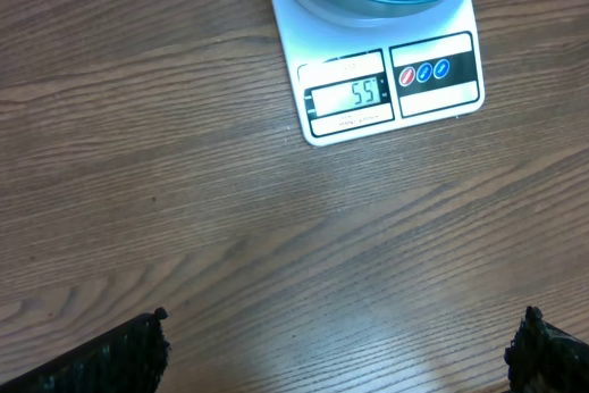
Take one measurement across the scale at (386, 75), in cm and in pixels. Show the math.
Actual size ≈ 15.2 cm
Edges: (290, 75), (477, 32)
Size in pixels = √((477 - 290)² + (75 - 32)²) = 192 px
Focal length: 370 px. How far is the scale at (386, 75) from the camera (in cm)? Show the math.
Depth = focal length × actual size / size in pixels = 370 × 15.2 / 192 = 29.3 cm
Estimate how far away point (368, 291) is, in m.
0.325
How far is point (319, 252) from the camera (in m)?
0.317
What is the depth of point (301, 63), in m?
0.282
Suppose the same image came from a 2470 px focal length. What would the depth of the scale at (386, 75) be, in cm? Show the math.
Depth = focal length × actual size / size in pixels = 2470 × 15.2 / 192 = 195.5 cm
